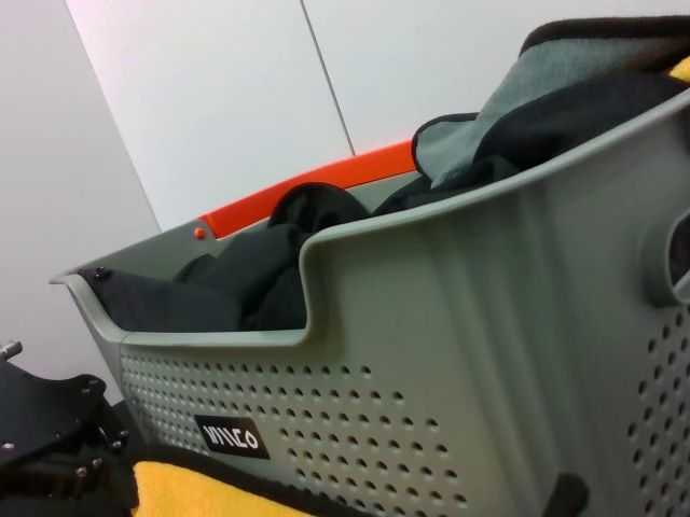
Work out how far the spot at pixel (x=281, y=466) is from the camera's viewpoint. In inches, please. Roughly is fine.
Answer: 12 in
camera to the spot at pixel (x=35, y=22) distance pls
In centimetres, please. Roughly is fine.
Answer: 75 cm
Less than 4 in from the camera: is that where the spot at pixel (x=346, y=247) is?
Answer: nope
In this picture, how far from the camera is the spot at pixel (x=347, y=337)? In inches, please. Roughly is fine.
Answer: 9 in
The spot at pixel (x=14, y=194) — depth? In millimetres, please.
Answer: 722 mm
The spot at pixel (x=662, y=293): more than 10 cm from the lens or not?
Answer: yep
